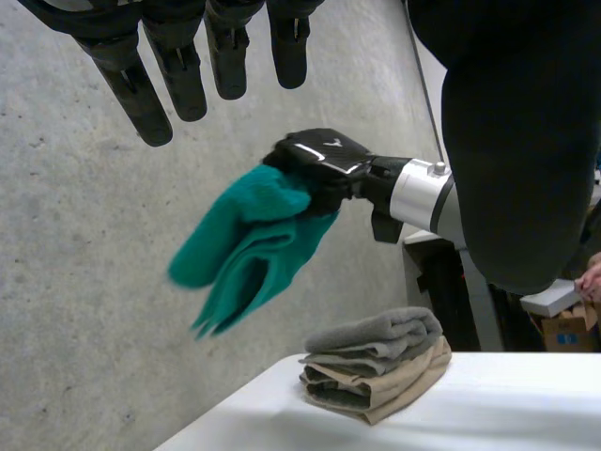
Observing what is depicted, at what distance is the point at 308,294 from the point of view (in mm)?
1122

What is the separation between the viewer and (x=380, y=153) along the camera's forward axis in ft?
5.83

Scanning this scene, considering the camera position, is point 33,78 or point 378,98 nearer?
point 33,78

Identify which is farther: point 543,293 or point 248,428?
point 543,293

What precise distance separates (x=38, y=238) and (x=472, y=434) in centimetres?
70.2

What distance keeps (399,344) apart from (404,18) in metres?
2.65

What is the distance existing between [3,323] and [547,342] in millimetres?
1943

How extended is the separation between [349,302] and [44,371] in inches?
36.91

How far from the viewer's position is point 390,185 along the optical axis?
0.39 m

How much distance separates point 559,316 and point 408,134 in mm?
1203

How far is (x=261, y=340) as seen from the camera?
3.055ft

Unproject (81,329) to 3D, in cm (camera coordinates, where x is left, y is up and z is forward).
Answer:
(36.6, -16.7, 60.8)

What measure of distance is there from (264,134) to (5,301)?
2.459ft

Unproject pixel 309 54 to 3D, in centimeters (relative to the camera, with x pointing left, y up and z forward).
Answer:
(-3.0, 66.1, 138.9)

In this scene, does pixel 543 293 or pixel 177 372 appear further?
pixel 543 293

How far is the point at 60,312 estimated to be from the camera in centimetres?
58.8

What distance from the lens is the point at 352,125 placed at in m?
1.58

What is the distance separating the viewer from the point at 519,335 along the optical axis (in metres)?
1.73

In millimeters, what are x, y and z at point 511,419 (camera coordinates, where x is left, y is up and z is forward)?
(-283, -257, 492)

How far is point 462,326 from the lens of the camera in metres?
1.86

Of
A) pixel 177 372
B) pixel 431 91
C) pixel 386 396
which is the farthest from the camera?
pixel 431 91

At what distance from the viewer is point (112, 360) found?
0.64 m

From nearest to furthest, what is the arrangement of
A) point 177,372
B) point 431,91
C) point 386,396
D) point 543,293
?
1. point 386,396
2. point 177,372
3. point 543,293
4. point 431,91
